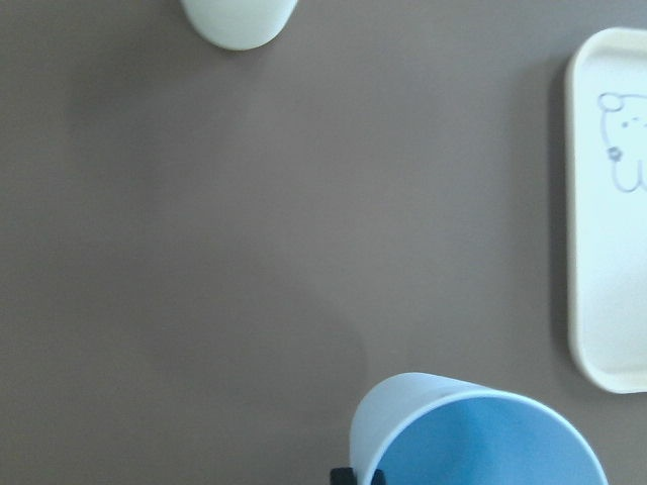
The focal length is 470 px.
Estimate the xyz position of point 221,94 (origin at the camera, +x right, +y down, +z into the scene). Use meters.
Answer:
(-0.056, -0.082, 0.257)

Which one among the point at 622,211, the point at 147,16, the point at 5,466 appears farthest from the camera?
the point at 622,211

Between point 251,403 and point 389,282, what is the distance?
0.329 feet

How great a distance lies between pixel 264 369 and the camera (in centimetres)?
25.2

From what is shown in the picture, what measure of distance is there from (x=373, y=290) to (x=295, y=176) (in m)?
0.078

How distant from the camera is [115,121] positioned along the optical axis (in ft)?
0.806

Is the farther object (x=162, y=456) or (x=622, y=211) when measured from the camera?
(x=622, y=211)

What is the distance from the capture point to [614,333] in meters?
0.294

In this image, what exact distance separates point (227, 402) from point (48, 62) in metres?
0.200

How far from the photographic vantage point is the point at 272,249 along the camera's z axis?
10.10 inches

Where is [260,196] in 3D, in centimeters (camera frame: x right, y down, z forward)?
(-3.5, -2.7, 25.7)

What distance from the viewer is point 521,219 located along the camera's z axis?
286mm

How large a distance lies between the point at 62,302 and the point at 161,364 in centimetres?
5.8

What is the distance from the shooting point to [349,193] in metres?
0.267

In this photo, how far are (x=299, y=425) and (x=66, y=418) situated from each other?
0.117m

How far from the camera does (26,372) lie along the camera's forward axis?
230 mm

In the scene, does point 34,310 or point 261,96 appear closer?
point 34,310

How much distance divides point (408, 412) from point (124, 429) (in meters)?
0.152

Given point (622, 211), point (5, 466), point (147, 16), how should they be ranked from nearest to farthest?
point (5, 466)
point (147, 16)
point (622, 211)

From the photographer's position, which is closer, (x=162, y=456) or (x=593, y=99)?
(x=162, y=456)

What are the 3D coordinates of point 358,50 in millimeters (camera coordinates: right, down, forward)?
(20, -113, 273)

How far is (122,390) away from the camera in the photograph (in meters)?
0.238

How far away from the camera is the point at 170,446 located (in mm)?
241
